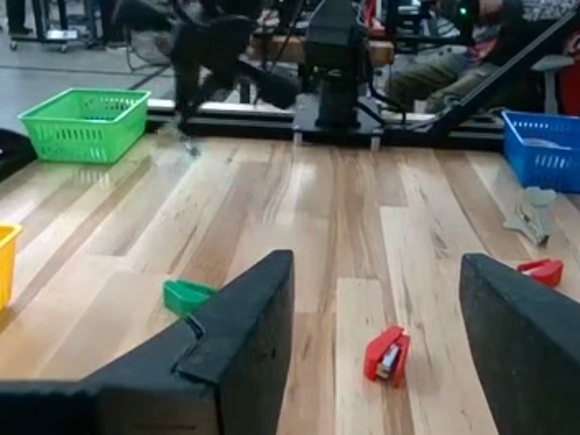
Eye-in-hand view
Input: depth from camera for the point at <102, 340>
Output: about 0.364 metres
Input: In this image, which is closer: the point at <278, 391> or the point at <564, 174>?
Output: the point at <278, 391>
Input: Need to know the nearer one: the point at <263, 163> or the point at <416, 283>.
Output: the point at <416, 283>
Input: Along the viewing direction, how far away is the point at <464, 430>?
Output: about 0.297 metres
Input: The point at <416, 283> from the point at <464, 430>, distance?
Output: about 0.151 metres
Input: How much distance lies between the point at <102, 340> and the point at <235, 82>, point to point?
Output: about 0.267 metres
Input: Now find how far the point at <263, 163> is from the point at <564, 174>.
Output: about 0.363 metres
